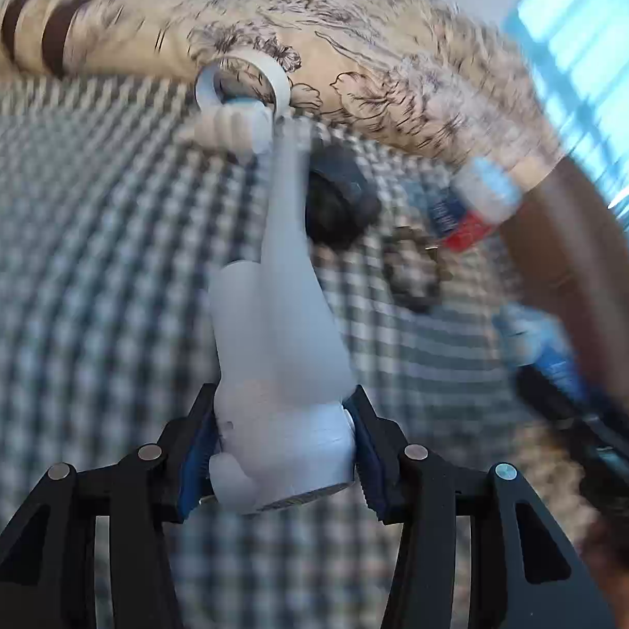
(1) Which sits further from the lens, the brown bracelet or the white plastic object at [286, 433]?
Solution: The brown bracelet
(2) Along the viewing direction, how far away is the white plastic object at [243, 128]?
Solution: About 19.7 cm
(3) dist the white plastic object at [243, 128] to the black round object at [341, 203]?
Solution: About 9.0 cm
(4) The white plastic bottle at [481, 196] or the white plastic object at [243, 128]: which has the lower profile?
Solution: The white plastic object
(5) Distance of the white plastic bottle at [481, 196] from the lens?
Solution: About 21.4 cm
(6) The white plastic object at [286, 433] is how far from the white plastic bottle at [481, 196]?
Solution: About 24.8 cm
